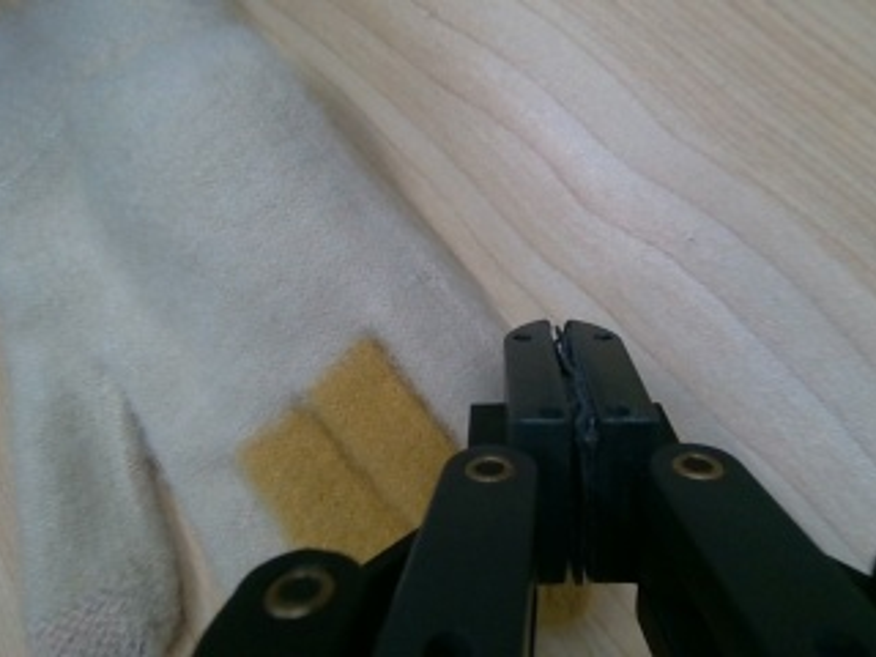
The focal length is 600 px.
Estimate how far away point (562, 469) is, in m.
0.075
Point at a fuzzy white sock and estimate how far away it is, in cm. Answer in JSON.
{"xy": [195, 250], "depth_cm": 11.5}
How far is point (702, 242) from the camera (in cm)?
12.9
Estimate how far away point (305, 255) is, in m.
0.111
